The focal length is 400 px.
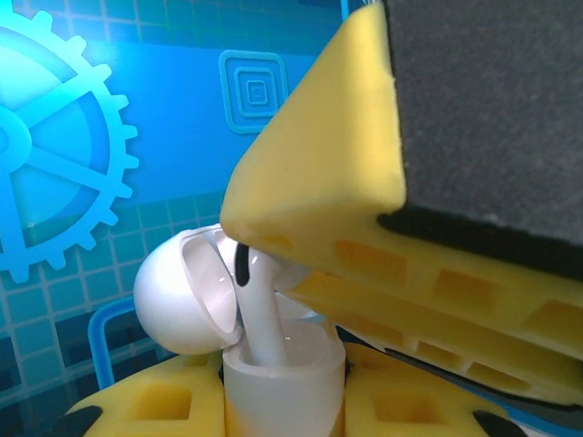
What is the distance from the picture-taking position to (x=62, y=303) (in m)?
0.42

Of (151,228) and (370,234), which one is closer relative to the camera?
(370,234)

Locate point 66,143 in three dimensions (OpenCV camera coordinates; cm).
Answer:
(-24.5, -8.2, 42.1)

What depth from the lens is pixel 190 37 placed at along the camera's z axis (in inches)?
19.91

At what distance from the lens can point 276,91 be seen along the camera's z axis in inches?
23.38

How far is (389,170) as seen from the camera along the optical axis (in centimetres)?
3.6

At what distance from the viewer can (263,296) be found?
0.06 metres

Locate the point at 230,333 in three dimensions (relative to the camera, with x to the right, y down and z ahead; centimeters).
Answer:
(-1.0, 1.8, 6.3)

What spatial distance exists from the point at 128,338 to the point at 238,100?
1.128 feet

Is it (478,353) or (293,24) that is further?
(293,24)

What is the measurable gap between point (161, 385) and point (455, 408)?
0.157 feet

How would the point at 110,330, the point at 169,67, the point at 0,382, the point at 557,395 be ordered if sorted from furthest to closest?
the point at 169,67, the point at 110,330, the point at 0,382, the point at 557,395

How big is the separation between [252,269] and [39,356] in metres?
0.46

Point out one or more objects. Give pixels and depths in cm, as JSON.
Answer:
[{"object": "white charging case", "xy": [281, 389], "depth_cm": 5.7}]

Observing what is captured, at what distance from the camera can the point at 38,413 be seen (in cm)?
40.8

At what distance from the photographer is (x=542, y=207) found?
0.03 meters

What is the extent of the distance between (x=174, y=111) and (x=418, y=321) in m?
0.48

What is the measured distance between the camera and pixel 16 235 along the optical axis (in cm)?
39.4
